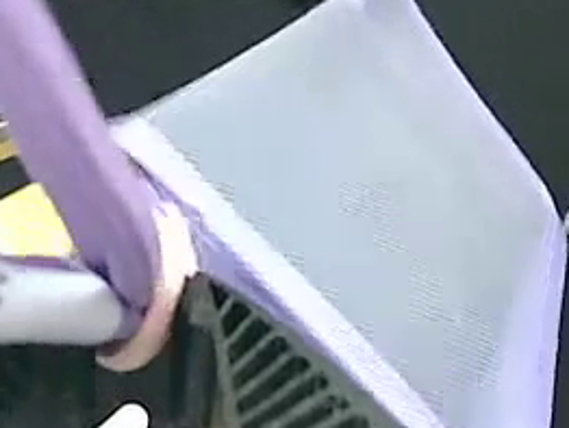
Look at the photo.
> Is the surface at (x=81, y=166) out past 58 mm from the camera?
Yep.
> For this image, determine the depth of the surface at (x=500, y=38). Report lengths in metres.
Around 0.416 m.
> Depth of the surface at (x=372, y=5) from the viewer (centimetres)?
Around 39.5 cm.
